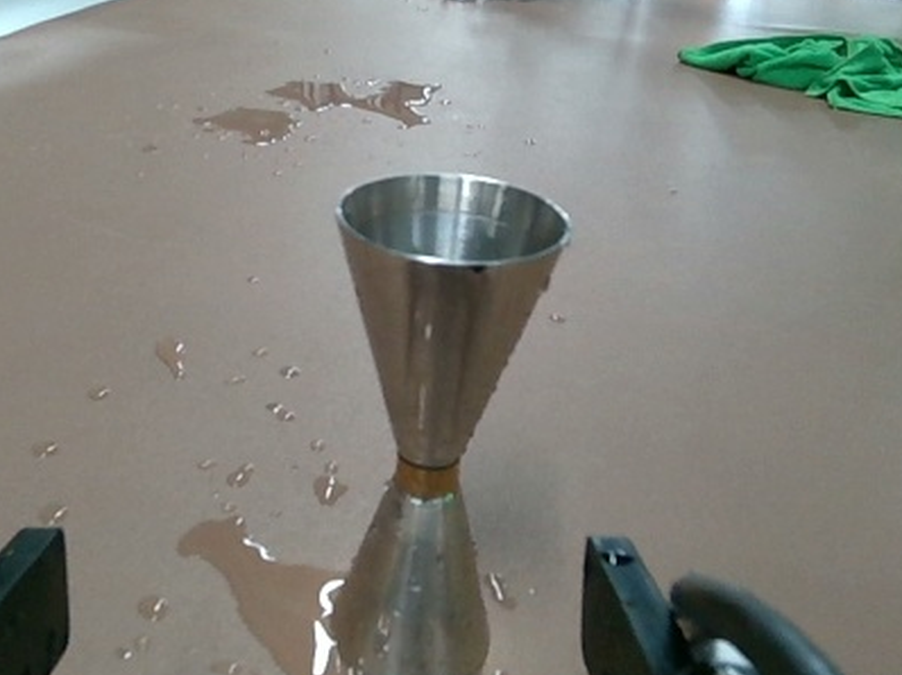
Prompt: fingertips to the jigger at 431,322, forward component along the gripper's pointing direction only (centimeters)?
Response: 0.6 centimeters

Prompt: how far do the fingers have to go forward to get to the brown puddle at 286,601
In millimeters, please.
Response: 66 millimeters

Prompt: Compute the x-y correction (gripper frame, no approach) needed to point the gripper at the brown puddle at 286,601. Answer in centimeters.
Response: 1.5 centimeters to the left / 3.8 centimeters down

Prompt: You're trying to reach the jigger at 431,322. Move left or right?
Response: Right

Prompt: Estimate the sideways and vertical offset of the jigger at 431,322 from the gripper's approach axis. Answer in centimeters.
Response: 2.0 centimeters to the right / 4.8 centimeters up

